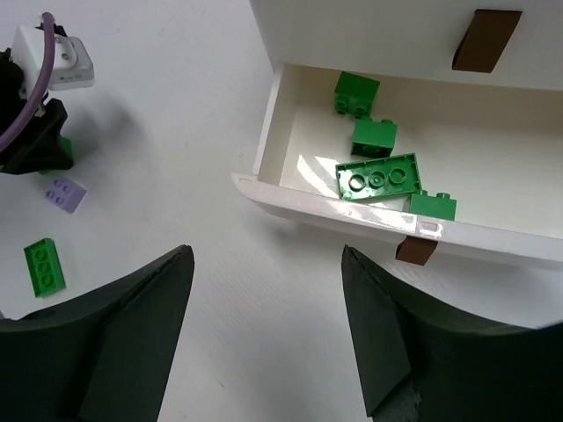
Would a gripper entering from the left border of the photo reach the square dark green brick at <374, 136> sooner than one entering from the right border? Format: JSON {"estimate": "no"}
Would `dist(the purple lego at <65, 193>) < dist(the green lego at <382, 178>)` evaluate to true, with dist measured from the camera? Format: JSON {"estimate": "no"}
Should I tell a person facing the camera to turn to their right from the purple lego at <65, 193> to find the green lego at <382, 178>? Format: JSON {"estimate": "no"}
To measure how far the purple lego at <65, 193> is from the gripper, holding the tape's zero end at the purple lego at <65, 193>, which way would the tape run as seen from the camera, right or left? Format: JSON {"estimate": "right"}
